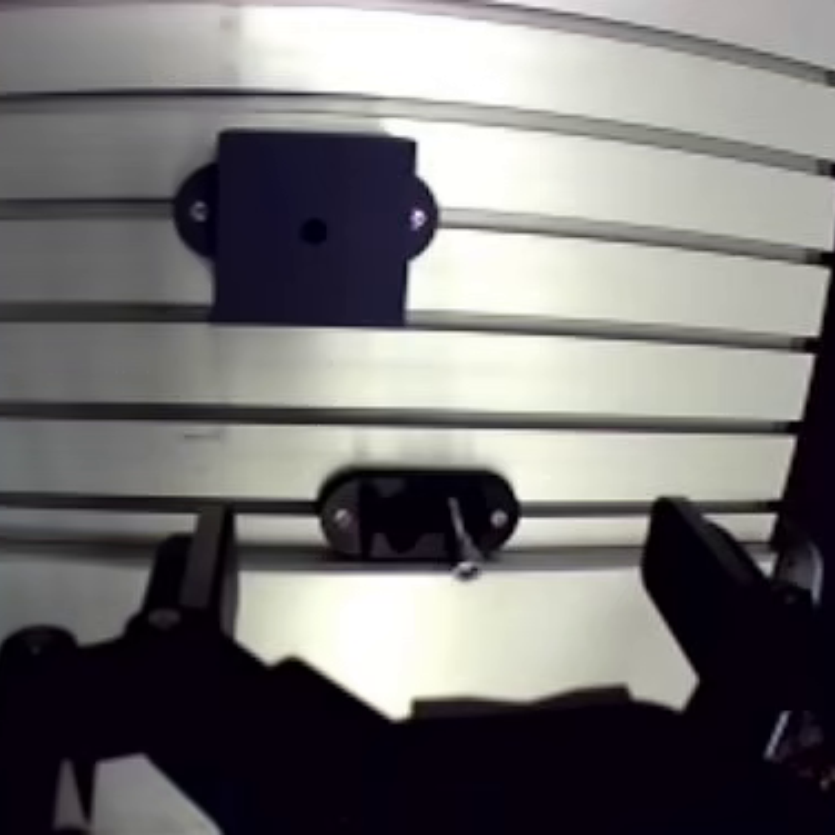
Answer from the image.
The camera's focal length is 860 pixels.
If this shot were displayed mirrored, like a selfie preview, is the dark blue block at (314, 278) on the left or right of the bolt at (467, 569)?
Answer: Right
Sorting the bolt at (467, 569) and the dark blue block at (314, 278) by pixel row counted from the top, smallest first, which ends up first in the list: the bolt at (467, 569) or the dark blue block at (314, 278)?
Answer: The dark blue block
With scissors working down from the picture's top, which of the dark blue block at (314, 278) or the bolt at (467, 569) do they reach first?
Answer: The dark blue block
For someone opposite the camera, to bring the bolt at (467, 569) closer to the dark blue block at (314, 278), should I say move it to your left or right?
Answer: Right
